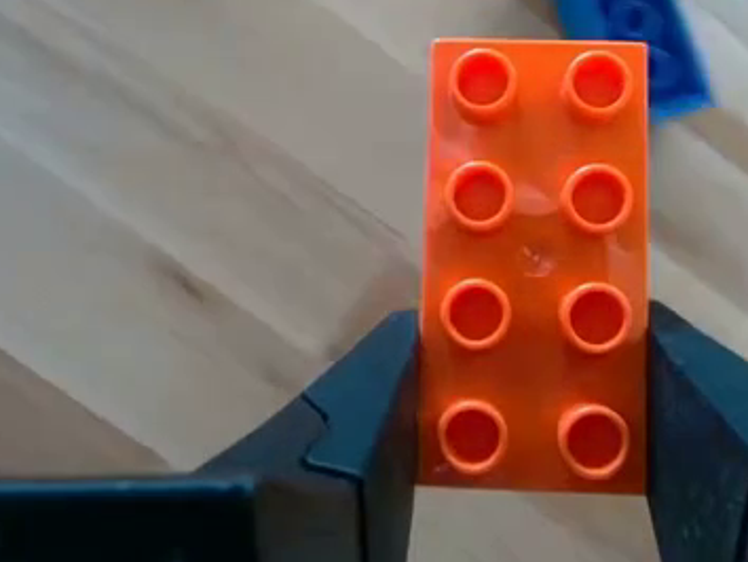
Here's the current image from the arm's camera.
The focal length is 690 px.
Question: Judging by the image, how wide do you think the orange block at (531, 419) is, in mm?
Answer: 29 mm.

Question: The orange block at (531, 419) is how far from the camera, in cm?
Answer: 8.8 cm.

